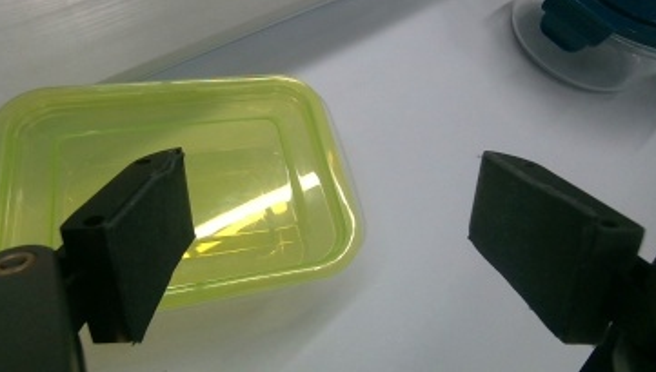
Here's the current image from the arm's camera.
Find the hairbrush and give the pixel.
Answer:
not in frame
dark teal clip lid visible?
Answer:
yes
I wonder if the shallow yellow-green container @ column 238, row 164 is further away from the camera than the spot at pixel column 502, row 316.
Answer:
no
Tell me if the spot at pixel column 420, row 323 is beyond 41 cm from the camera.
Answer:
no
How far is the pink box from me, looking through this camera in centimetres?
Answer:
pink box not found
